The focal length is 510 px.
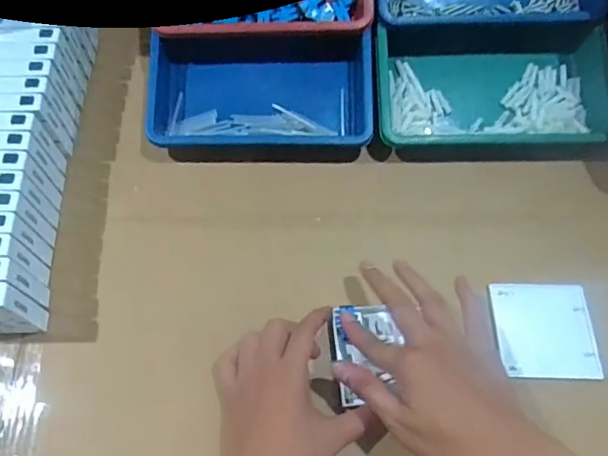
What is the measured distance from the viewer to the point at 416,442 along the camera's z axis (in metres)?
0.37

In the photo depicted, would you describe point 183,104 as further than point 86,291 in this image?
Yes

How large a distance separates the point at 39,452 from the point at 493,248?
463 millimetres

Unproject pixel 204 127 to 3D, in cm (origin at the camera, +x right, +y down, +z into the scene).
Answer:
(-11.0, -11.1, 55.6)

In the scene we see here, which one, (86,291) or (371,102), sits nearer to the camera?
(86,291)

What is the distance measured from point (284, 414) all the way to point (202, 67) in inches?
14.88

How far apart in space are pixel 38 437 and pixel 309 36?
1.569 ft

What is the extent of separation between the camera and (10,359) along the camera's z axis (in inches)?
18.10

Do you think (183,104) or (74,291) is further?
(183,104)

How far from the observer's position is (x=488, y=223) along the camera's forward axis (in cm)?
53.5

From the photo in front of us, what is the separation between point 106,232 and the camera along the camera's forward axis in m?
0.51

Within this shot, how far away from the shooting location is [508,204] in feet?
1.78

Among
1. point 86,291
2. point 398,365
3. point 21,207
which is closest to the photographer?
point 398,365

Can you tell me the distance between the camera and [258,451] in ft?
1.24

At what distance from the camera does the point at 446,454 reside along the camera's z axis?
0.35 m

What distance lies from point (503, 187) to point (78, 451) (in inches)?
18.75

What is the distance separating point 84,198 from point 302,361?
0.29m

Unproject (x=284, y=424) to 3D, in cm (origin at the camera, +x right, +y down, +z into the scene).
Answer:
(-1.5, 15.0, 38.9)

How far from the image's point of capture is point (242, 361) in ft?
1.44

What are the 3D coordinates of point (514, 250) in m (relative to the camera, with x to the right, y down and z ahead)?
(0.211, 0.022, 0.532)

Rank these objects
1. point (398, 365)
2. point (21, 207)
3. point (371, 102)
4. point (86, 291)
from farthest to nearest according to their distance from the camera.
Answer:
point (371, 102) → point (86, 291) → point (21, 207) → point (398, 365)

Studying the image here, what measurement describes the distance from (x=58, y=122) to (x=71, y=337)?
0.22 m

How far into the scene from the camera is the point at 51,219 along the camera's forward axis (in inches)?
19.66
